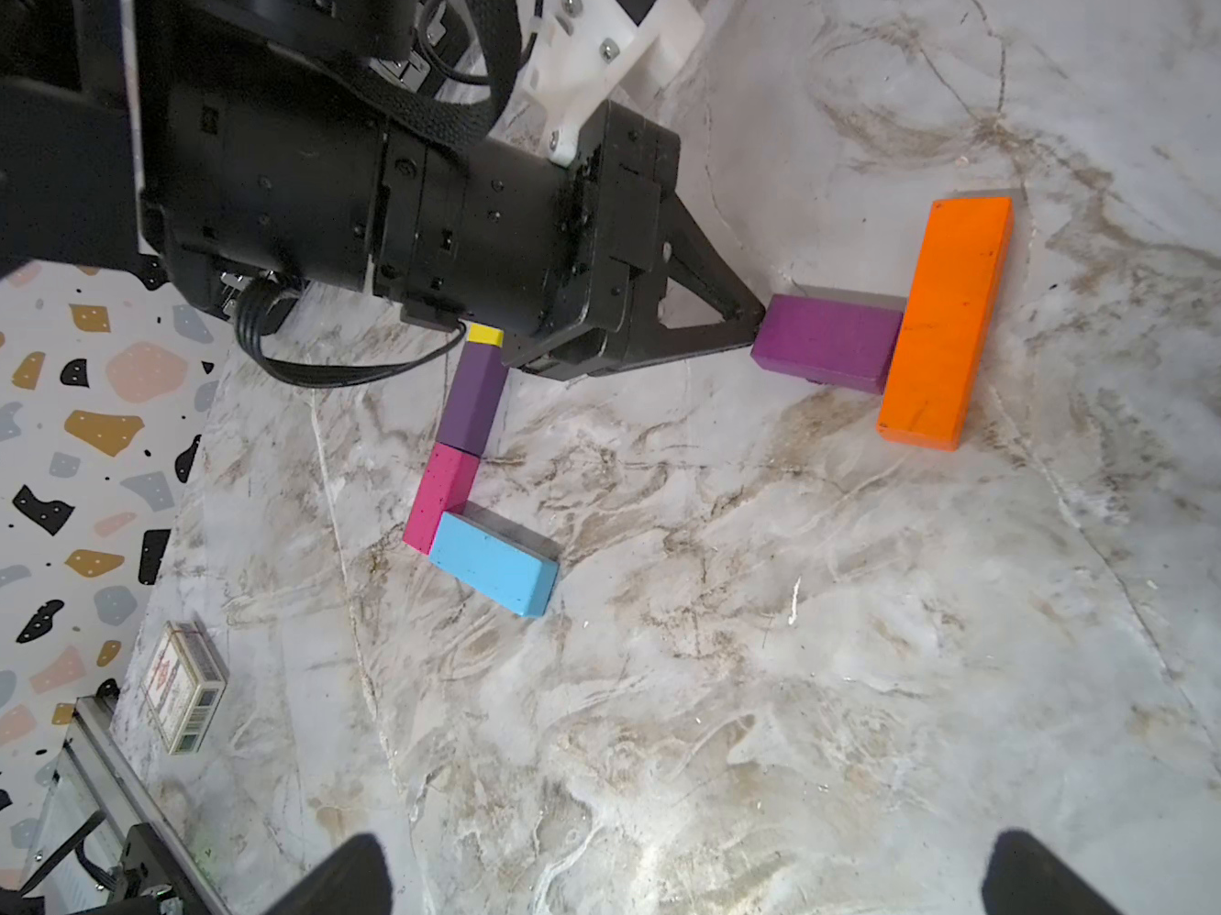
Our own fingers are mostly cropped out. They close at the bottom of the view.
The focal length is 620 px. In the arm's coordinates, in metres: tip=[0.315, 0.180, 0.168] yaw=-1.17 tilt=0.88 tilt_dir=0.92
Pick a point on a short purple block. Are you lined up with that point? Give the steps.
Short purple block: at (823, 340)
Spot straight below the gripper: (915, 773)
Gap right in the picture ≈ -0.019 m
Gap up in the picture ≈ 0.156 m
Picture right, in the arm's axes = (cos(yaw), sin(yaw)) = (cos(-1.17), sin(-1.17)) = (0.390, -0.921)
Picture up, in the arm's axes = (-sin(yaw), cos(yaw)) = (0.921, 0.390)
Move = gap right · picture right + gap up · picture up = -0.019 · (0.390, -0.921) + 0.156 · (0.921, 0.390) = (0.136, 0.078) m
Goal = tip + move = (0.315, 0.180) + (0.136, 0.078) = (0.451, 0.258) m
Distance to move = √(0.136² + 0.078²) = 0.157 m
Lined up (within 0.02 m)? 0.157 ≥ 0.02, so no
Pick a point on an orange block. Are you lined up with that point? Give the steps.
Orange block: at (951, 302)
Spot straight below the gripper: (915, 773)
Gap right in the picture ≈ 0.030 m
Gap up in the picture ≈ 0.157 m
Picture right, in the arm's axes = (cos(yaw), sin(yaw)) = (cos(-1.17), sin(-1.17)) = (0.390, -0.921)
Picture up, in the arm's axes = (-sin(yaw), cos(yaw)) = (0.921, 0.390)
Move = gap right · picture right + gap up · picture up = 0.030 · (0.390, -0.921) + 0.157 · (0.921, 0.390) = (0.156, 0.034) m
Goal = tip + move = (0.315, 0.180) + (0.156, 0.034) = (0.471, 0.214) m
Distance to move = √(0.156² + 0.034²) = 0.160 m
Lined up (within 0.02 m)? 0.160 ≥ 0.02, so no
